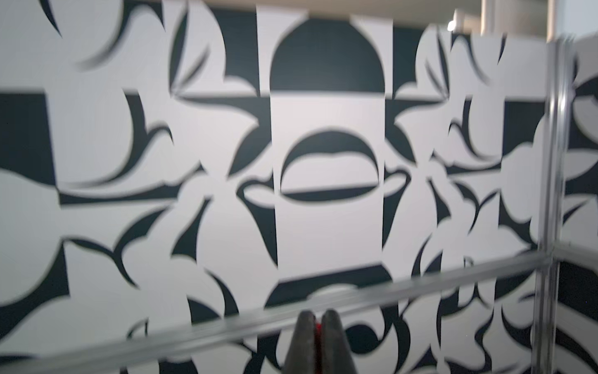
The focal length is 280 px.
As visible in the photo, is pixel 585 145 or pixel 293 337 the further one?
pixel 585 145

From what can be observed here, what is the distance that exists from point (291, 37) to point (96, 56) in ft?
1.016

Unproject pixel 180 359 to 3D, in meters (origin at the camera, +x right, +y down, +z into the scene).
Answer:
(-0.214, 0.291, 0.535)

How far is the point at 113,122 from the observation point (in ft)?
1.476

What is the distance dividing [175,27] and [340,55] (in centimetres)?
28.9

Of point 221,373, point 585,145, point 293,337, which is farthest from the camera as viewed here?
point 585,145

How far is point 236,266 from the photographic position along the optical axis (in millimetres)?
532

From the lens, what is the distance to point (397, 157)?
579 millimetres

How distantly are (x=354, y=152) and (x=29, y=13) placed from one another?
21.43 inches

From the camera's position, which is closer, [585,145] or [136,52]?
[136,52]

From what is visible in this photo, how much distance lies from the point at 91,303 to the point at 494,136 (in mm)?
870

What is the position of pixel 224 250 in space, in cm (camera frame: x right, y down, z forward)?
(-13.3, 10.6, 52.2)

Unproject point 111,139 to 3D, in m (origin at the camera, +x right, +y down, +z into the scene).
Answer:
(-0.295, -0.071, 0.453)

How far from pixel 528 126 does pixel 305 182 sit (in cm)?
58.9

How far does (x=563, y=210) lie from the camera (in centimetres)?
67.5

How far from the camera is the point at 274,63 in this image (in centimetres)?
49.2

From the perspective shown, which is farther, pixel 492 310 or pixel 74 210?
pixel 492 310

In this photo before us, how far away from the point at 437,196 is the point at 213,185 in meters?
0.483

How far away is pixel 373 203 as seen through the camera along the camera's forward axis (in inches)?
22.92

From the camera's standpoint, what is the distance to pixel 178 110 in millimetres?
468

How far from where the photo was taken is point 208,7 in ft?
1.495

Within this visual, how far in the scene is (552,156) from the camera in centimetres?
66.6

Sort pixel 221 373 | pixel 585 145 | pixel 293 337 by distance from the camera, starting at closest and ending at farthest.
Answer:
1. pixel 293 337
2. pixel 221 373
3. pixel 585 145
